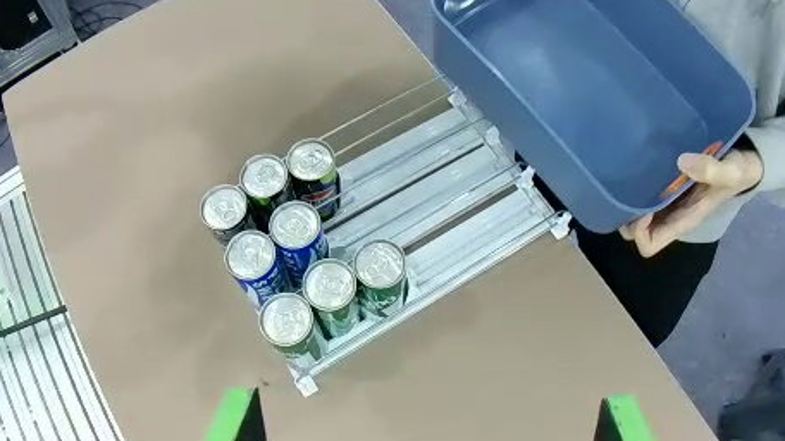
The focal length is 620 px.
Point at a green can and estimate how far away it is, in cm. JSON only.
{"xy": [379, 260], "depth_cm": 59.6}
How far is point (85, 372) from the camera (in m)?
0.80
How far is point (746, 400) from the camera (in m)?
1.50
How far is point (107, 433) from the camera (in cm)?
77.0
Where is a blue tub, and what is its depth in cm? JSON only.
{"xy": [575, 55], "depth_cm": 60.4}
